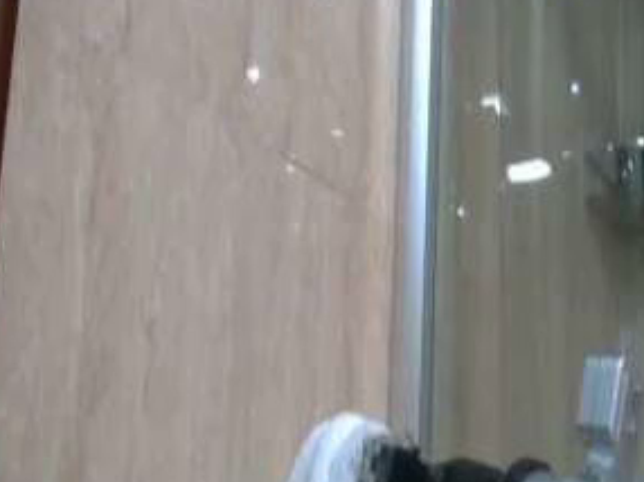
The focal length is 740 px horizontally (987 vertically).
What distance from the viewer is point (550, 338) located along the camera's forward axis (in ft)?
2.557

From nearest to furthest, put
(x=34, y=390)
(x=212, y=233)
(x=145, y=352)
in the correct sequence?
(x=34, y=390), (x=145, y=352), (x=212, y=233)

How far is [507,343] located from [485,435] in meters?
0.080

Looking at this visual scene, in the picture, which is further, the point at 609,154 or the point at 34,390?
the point at 609,154

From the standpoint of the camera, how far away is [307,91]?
30.98 inches

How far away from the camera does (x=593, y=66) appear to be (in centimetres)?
82.5

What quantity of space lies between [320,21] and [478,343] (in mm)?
320

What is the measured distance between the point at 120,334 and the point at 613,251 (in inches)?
19.62

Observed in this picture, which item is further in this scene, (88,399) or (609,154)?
(609,154)

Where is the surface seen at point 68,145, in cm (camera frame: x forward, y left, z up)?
(55.8, 19.0, 5.4)

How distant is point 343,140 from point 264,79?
0.415ft

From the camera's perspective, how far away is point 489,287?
2.740ft

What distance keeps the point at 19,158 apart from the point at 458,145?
53.9 cm

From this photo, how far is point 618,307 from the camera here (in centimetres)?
74.4

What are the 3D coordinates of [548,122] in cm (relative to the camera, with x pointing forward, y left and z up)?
(84.3, -25.8, 9.9)

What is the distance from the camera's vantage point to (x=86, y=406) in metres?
0.544

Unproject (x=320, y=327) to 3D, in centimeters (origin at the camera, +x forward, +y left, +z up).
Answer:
(76.5, -0.2, -6.8)

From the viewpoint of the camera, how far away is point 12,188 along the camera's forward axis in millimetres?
519

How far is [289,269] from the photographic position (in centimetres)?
73.4

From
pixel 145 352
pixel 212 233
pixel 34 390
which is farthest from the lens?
pixel 212 233

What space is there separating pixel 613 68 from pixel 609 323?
213mm

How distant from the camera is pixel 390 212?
2.904 ft

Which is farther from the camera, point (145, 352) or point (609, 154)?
point (609, 154)
